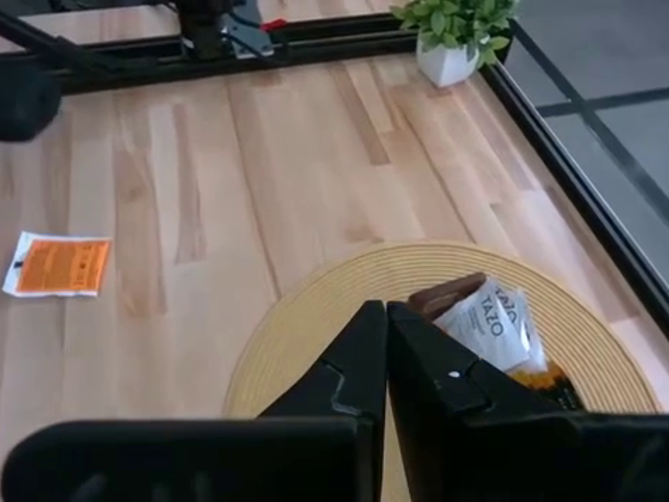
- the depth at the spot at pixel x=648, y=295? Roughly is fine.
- Looking through the camera, the spot at pixel x=648, y=295 is about 44 cm away.
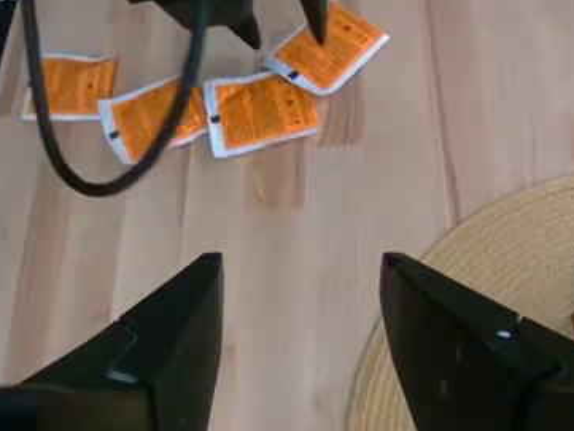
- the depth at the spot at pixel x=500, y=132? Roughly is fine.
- Looking through the camera, the spot at pixel x=500, y=132 is about 36 cm away.
